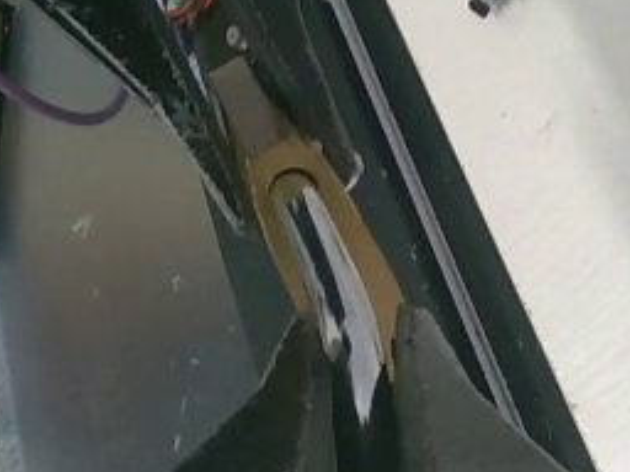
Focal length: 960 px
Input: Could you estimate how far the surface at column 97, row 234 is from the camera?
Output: approx. 643 millimeters
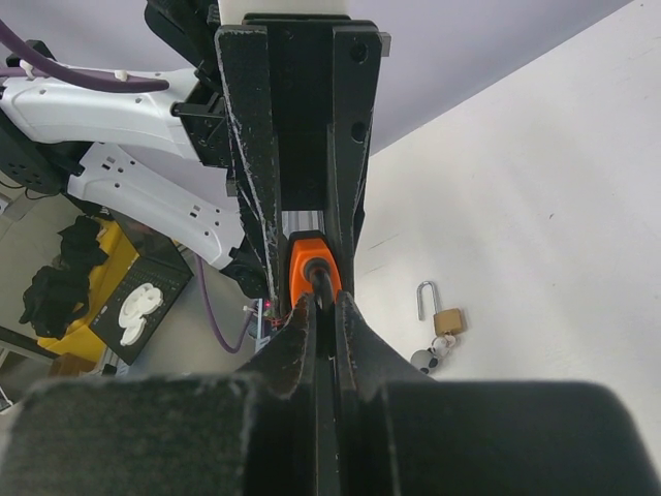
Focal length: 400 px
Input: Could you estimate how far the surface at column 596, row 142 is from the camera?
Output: approx. 472 millimeters
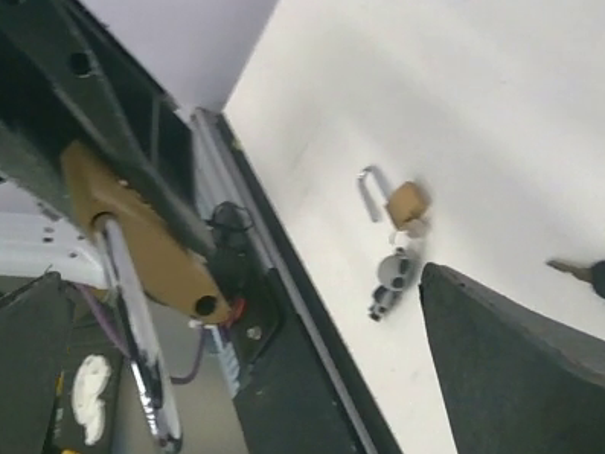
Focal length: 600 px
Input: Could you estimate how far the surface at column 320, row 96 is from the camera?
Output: approx. 600 millimeters
